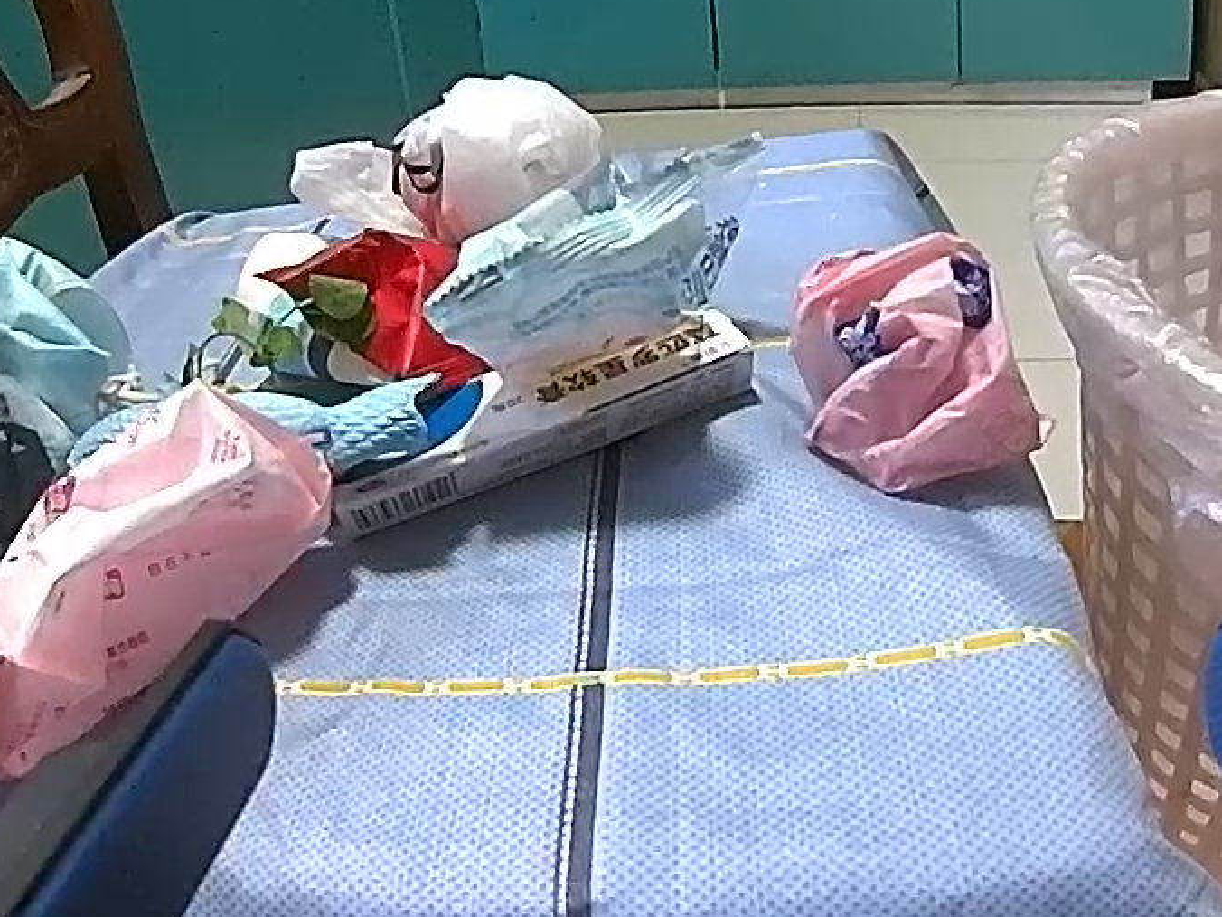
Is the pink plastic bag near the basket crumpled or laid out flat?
It is crumpled into a bunch.
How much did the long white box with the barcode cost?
I can't tell the price of the box from the photo.
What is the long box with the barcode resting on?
The blue dotted cloth surface
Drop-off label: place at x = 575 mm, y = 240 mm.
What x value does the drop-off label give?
The label gives an x value of 575 mm.
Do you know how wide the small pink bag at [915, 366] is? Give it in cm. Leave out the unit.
6.0
